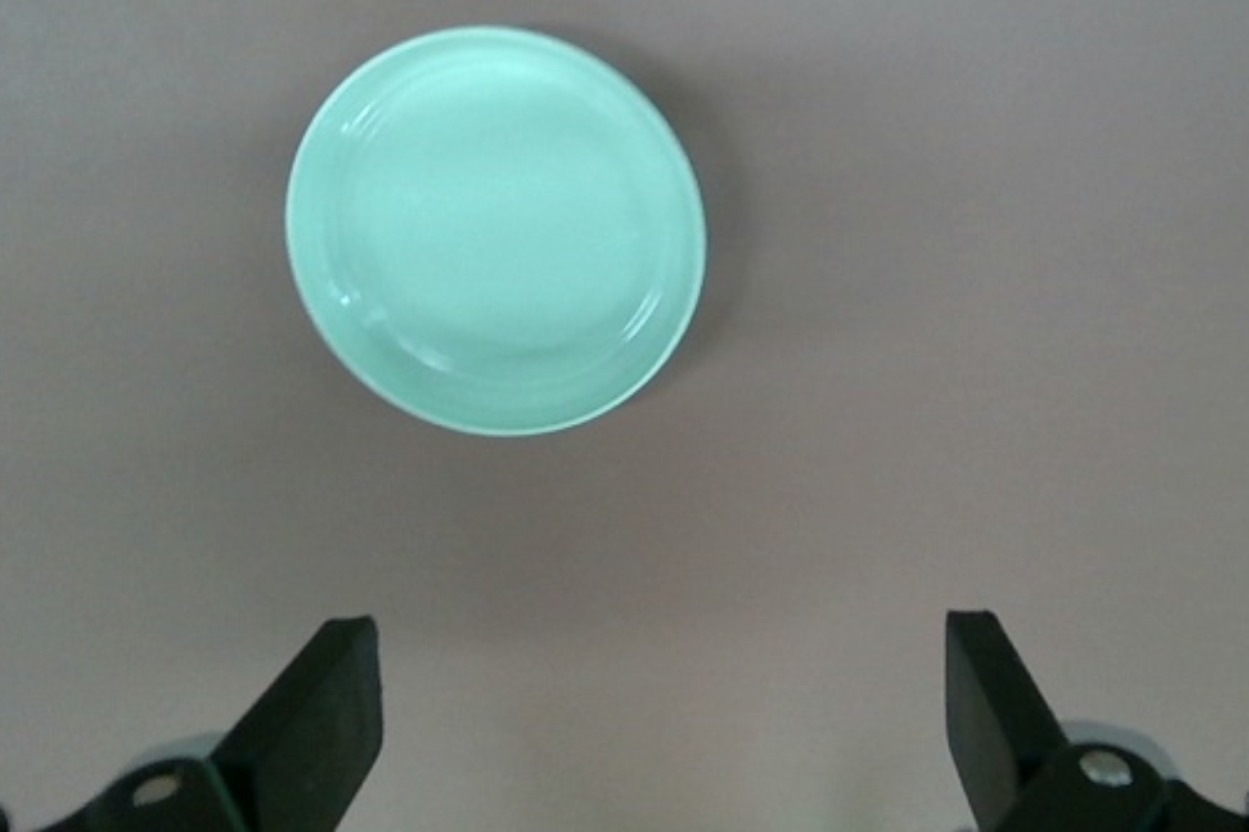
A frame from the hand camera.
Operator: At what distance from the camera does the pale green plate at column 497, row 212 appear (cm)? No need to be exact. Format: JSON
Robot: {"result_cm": 47}
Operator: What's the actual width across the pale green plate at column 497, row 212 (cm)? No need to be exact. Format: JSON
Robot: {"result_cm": 20}
